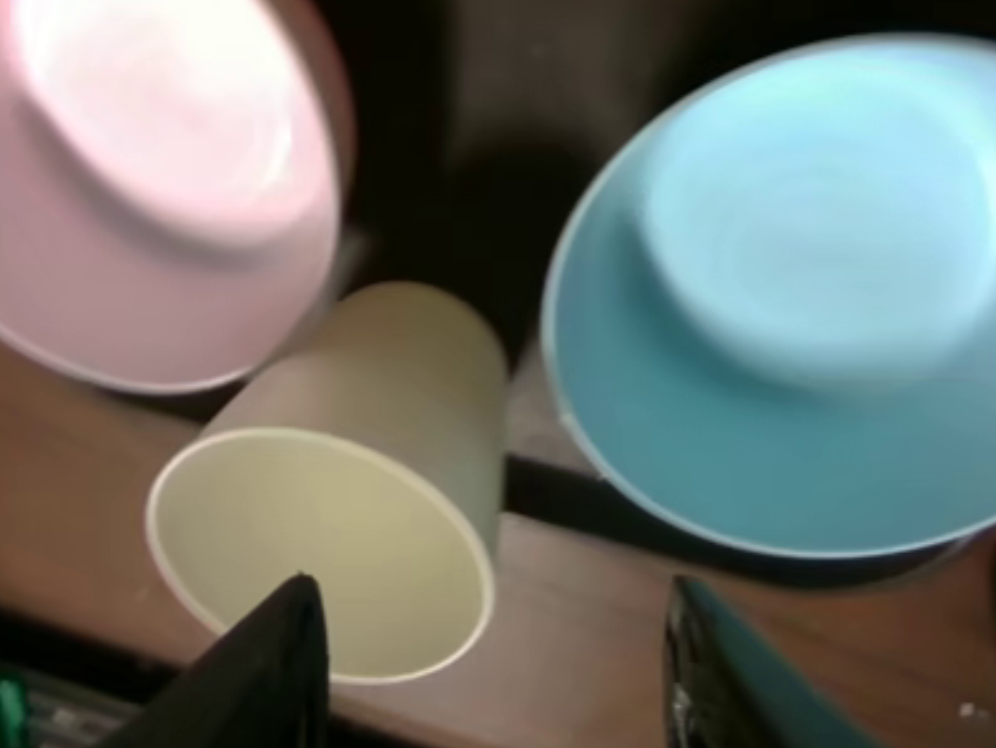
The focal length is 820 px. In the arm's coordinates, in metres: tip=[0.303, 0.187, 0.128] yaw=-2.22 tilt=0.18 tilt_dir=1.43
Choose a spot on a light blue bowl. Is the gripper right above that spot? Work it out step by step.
Light blue bowl: at (869, 304)
Where the gripper would land: (553, 307)
Offset right in the picture ≈ 0.076 m
Offset up in the picture ≈ -0.015 m
Picture right, in the arm's axes = (cos(yaw), sin(yaw)) = (cos(-2.22), sin(-2.22)) = (-0.605, -0.797)
Picture up, in the arm's axes = (-sin(yaw), cos(yaw)) = (0.797, -0.605)
Move = offset right * picture right + offset up * picture up = 0.076 * (-0.605, -0.797) + (-0.015) * (0.797, -0.605) = (-0.058, -0.051) m
Target = tip + move = (0.303, 0.187) + (-0.058, -0.051) = (0.245, 0.136) m
Length of the move = sqrt((-0.058)^2 + (-0.051)^2) = 0.077 m
Lined up (within 0.02 m)? 0.077 >= 0.02, so no
